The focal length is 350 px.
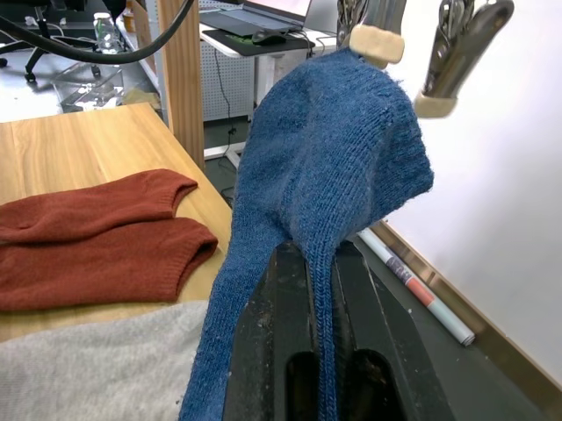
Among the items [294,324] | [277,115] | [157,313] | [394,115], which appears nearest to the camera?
[294,324]

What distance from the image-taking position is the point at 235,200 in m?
0.136

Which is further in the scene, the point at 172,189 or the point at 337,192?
the point at 172,189

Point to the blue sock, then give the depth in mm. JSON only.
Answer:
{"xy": [325, 167], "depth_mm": 90}

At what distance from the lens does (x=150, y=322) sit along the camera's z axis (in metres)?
0.259

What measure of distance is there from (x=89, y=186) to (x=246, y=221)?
34.0cm

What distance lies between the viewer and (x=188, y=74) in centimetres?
47.5

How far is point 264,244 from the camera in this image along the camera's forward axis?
110mm

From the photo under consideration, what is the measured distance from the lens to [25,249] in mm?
285

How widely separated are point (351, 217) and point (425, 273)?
4.157 ft

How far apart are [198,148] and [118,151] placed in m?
0.127

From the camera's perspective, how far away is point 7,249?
282mm

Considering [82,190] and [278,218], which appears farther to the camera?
[82,190]

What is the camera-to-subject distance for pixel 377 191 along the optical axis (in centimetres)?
10.3

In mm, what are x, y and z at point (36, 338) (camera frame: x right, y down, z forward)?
(-168, 88, 230)

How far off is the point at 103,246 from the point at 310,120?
266 mm

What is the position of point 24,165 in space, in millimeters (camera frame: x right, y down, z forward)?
(-315, -54, 410)

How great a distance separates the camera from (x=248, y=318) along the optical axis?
67 millimetres
